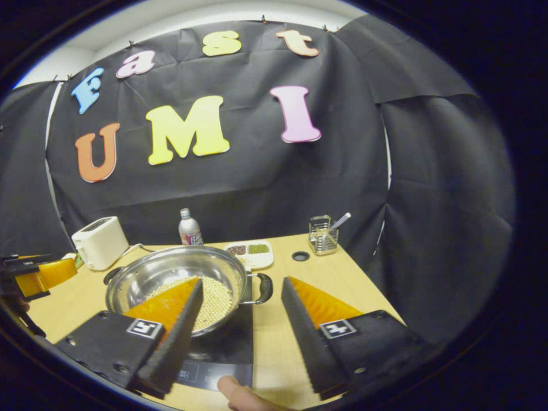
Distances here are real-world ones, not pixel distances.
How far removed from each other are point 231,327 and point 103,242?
573 millimetres

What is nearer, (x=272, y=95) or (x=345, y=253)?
(x=345, y=253)

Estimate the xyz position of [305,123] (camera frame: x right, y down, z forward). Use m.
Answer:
(0.145, -0.382, 0.691)

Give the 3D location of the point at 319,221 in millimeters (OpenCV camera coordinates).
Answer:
(150, 58, 584)

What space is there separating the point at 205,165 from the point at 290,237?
0.47m

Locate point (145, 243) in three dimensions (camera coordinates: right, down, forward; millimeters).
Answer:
(-629, 215, 732)

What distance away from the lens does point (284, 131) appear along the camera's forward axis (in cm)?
69.8

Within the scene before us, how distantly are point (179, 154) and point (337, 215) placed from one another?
2.507ft

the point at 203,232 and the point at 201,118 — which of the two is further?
the point at 203,232

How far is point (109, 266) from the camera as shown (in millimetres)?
432

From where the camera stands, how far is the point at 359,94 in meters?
0.66

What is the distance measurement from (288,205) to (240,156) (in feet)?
1.01

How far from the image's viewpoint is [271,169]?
73.4cm

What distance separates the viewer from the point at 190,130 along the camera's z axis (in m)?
0.66

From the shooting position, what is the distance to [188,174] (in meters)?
0.70

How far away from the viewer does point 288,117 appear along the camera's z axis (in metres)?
0.68

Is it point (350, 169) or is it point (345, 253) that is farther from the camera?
point (350, 169)

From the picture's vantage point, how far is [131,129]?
577 mm

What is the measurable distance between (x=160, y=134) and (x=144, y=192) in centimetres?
30.8

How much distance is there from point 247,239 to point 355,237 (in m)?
0.54

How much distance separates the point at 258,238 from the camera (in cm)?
81.5
